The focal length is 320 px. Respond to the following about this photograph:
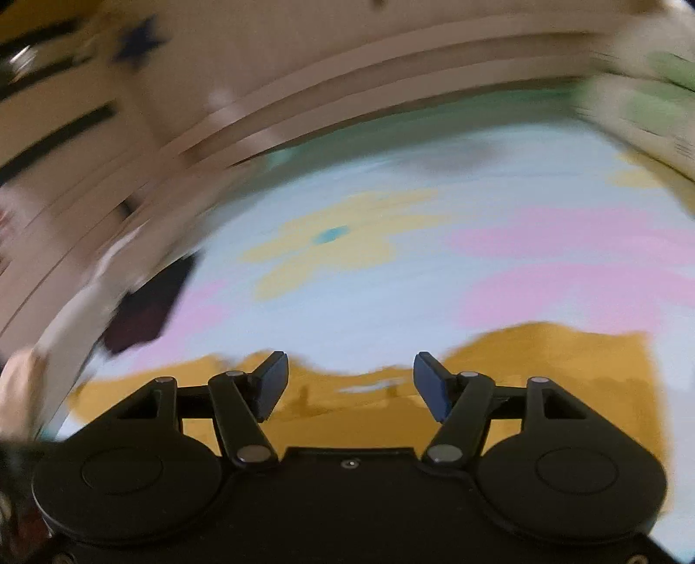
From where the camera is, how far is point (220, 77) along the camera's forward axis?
848mm

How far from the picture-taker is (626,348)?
0.170 m

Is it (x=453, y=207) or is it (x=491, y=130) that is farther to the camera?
(x=491, y=130)

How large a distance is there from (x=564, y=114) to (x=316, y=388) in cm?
73.2

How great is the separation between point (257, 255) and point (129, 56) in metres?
1.101

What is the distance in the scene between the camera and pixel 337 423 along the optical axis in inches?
9.45

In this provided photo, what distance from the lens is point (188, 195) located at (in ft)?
2.855

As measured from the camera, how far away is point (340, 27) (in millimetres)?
705

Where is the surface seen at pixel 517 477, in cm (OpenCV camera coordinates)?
(3.0, 3.4, 4.7)

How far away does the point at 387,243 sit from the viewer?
16.23 inches

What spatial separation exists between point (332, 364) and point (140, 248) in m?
0.679

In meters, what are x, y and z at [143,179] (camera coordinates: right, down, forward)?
(-0.767, -0.410, 0.965)

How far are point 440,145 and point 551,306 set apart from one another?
0.470m

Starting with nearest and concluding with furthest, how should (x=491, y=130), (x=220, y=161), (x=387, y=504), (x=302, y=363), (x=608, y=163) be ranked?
1. (x=387, y=504)
2. (x=302, y=363)
3. (x=608, y=163)
4. (x=491, y=130)
5. (x=220, y=161)

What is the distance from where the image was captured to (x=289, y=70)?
81.8cm

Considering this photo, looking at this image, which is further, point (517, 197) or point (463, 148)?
point (463, 148)

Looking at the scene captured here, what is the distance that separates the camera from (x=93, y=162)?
0.774 m

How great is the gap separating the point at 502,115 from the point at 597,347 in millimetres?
646

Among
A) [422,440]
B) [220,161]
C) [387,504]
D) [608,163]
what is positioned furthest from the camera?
[220,161]

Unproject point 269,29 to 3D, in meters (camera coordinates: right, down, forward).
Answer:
(-0.249, -0.793, 0.726)

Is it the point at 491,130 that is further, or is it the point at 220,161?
the point at 220,161

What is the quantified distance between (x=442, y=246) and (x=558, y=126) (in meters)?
0.439

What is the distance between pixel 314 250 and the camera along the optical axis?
1.548 ft
